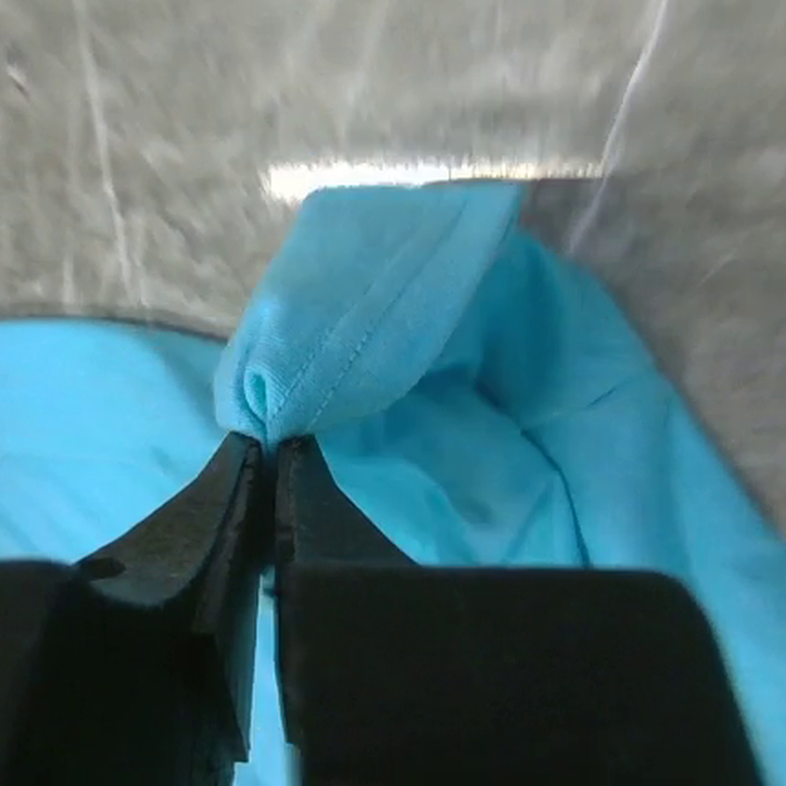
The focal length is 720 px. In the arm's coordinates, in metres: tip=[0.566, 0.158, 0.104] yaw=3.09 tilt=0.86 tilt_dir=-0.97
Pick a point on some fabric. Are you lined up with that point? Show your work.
Fabric: pixel (488, 405)
Where the gripper would land if it went straight down: (417, 365)
Error right in the picture ≈ 0.016 m
Error up in the picture ≈ -0.012 m
Picture right, in the arm's axes = (cos(yaw), sin(yaw)) = (cos(3.09), sin(3.09)) = (-0.999, 0.052)
Picture up, in the arm's axes = (-sin(yaw), cos(yaw)) = (-0.052, -0.999)
Move = error right · picture right + error up · picture up = 0.016 · (-0.999, 0.052) + (-0.012) · (-0.052, -0.999) = (-0.015, 0.013) m
New position = tip + move = (0.566, 0.158) + (-0.015, 0.013) = (0.551, 0.171) m
Length of the move = √((-0.015)² + 0.013²) = 0.01985 m
Lined up (within 0.02 m)? 0.01985 < 0.02, so yes
